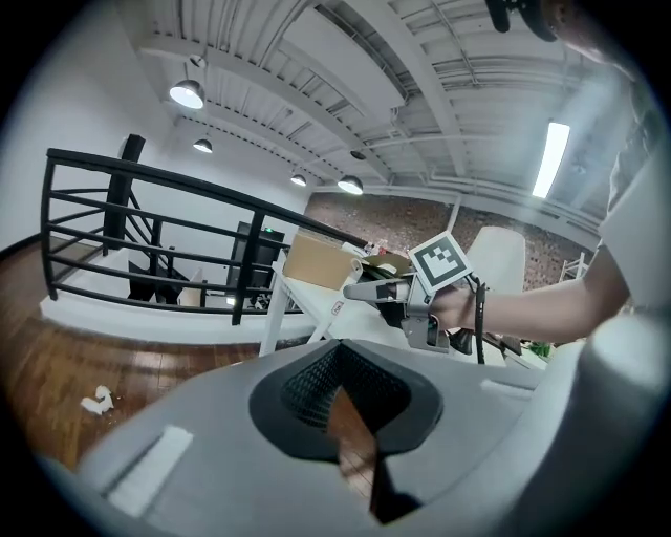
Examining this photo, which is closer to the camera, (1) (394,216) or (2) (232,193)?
(2) (232,193)

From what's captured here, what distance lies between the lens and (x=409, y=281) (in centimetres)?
22.3

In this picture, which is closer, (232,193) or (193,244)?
(232,193)

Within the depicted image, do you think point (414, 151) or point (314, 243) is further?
point (414, 151)

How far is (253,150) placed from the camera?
437.0 cm

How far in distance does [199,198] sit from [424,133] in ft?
19.92

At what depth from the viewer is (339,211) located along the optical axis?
197.58 inches

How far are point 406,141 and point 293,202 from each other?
16.483 feet

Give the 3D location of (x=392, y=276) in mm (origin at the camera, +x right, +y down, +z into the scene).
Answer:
(191, 42, 515)

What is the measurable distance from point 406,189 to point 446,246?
3715 millimetres

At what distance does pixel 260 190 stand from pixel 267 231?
62.01 inches

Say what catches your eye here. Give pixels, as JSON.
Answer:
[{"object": "black railing", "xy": [126, 209]}, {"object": "crumpled white paper", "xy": [99, 405]}]

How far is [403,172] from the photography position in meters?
3.37

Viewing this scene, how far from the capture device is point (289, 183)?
5611 mm

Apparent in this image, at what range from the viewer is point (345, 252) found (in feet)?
1.64

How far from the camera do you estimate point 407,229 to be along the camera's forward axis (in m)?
3.28

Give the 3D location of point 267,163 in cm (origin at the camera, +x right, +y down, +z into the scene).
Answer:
(-243.0, -360.0, 483.5)

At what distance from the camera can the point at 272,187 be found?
5.25 meters
